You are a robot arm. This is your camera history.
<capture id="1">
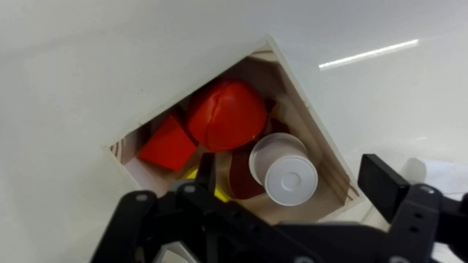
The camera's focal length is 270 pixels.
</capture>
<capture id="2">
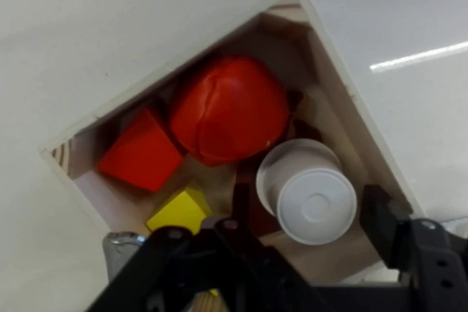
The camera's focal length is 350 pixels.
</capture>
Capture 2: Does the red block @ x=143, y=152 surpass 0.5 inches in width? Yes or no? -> Yes
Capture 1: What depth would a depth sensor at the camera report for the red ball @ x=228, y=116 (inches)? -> Approximately 7.2 inches.
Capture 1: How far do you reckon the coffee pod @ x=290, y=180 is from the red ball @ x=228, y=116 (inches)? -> I'd say 2.4 inches.
